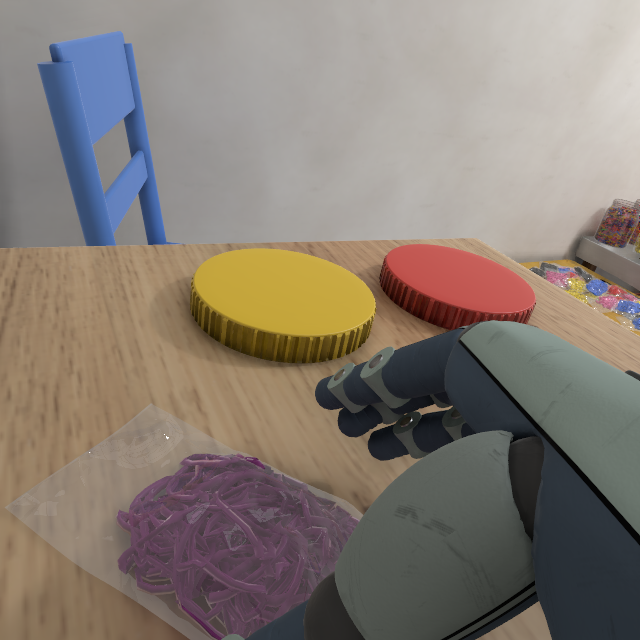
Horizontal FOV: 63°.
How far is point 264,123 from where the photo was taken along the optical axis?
3.745 ft

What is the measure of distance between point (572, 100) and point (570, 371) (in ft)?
5.639

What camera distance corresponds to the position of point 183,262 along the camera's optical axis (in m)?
0.333

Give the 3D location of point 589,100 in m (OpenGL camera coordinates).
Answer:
(0.804, 0.655, -1.544)

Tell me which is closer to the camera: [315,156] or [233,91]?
[233,91]

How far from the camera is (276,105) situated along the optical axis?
1133 millimetres

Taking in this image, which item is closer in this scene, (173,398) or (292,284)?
(173,398)

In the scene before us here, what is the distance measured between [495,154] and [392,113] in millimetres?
395

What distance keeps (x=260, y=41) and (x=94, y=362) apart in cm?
100.6

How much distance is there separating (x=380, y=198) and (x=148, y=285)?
3.809 ft

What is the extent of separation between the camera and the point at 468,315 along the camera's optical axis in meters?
0.312

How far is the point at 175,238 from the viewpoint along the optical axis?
1.189 meters

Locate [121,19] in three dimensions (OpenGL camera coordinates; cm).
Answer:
(-35.6, 53.8, -92.7)

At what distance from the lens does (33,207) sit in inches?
40.26

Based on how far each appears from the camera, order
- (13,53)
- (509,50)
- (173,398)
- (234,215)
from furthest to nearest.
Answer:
(509,50)
(234,215)
(13,53)
(173,398)

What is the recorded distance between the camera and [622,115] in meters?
1.642

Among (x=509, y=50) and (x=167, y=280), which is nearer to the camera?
(x=167, y=280)

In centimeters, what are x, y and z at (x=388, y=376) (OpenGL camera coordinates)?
(1.9, -1.6, -14.4)

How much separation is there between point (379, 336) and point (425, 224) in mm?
1277

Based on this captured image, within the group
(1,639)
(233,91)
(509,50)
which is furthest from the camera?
(509,50)

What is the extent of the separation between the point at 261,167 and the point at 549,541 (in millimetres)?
1200

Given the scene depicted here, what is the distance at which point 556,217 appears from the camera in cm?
176.0

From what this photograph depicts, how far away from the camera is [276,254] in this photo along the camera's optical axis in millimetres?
328
